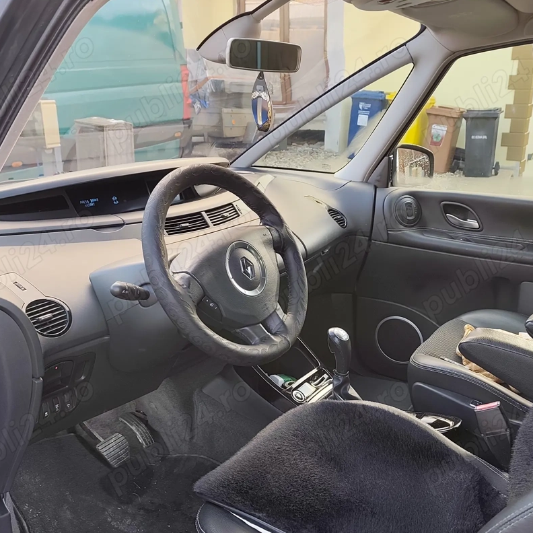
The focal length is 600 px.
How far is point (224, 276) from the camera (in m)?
1.046
